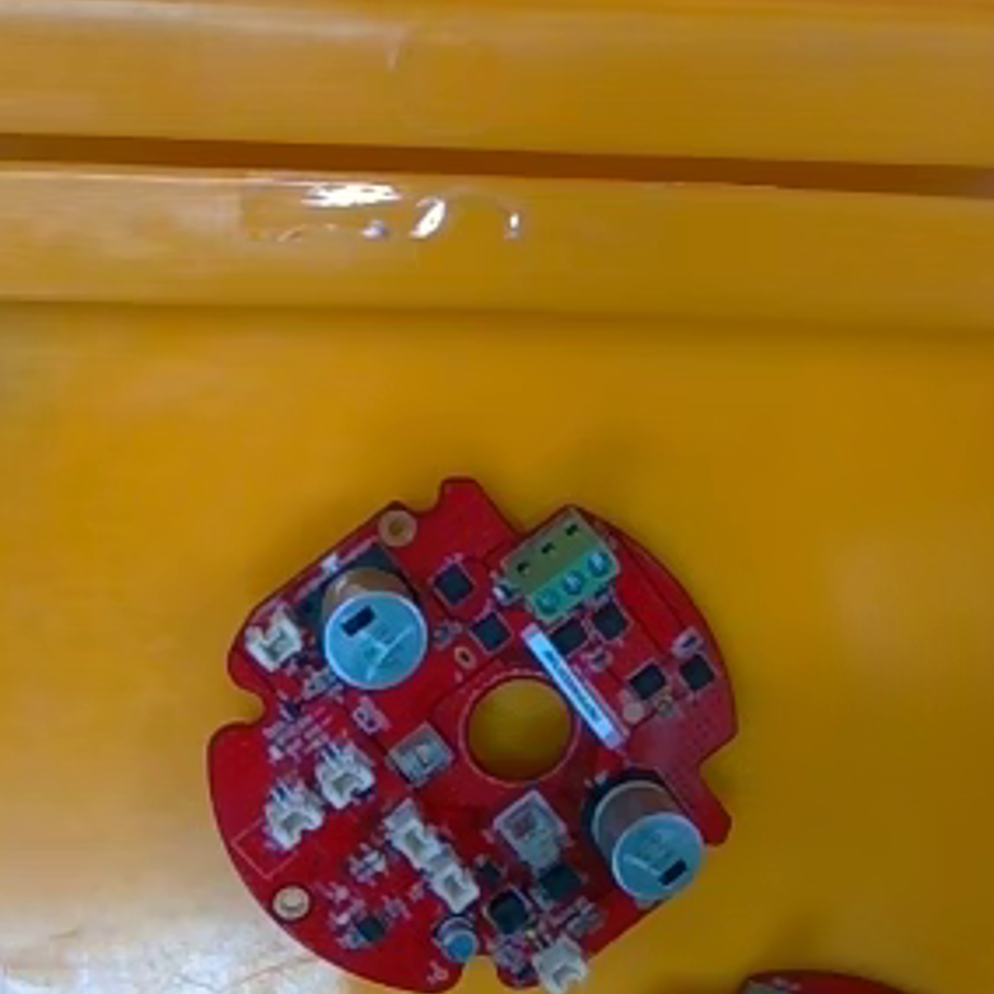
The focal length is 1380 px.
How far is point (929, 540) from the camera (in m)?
0.240
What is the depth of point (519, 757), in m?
0.245
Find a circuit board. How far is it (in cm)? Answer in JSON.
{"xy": [365, 803], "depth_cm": 23.7}
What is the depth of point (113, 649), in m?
0.238
